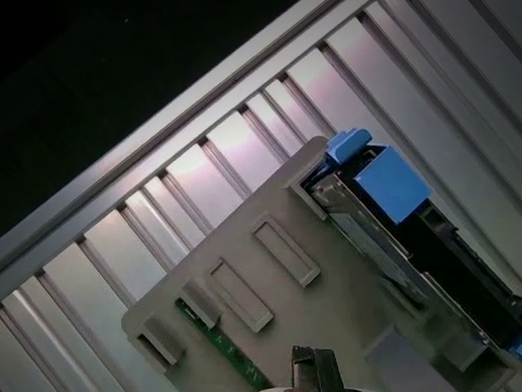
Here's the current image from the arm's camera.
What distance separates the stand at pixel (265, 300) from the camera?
Close to 319 mm.
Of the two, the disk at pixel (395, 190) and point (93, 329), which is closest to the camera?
The disk at pixel (395, 190) is closer.
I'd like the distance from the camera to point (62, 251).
Approximately 336 mm.
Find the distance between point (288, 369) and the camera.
Roughly 318 mm from the viewpoint.
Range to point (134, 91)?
Maybe 1178 mm.
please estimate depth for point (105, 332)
Depth: 333 mm.
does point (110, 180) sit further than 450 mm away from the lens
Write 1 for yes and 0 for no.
0
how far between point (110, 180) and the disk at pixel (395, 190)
Somewhere around 240 mm.
